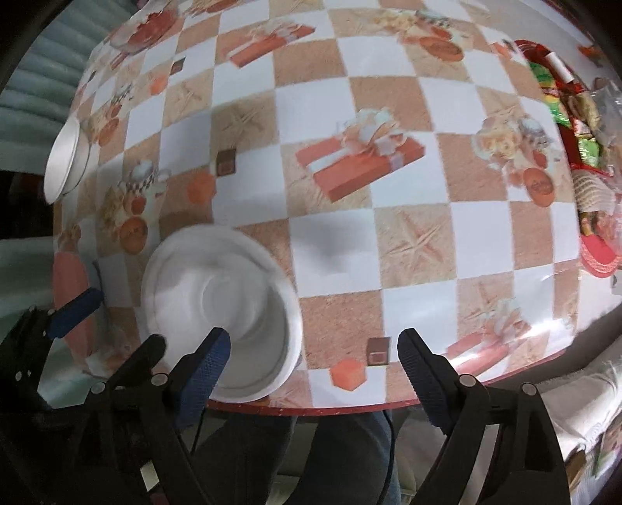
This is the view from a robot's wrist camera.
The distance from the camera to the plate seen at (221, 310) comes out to 17.9 cm.
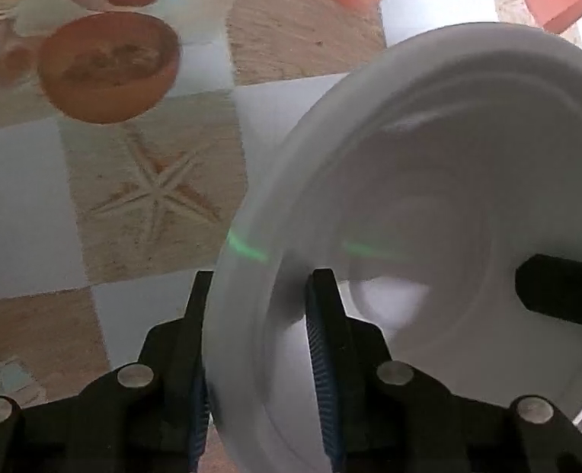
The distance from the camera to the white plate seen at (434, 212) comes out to 14.5 cm.
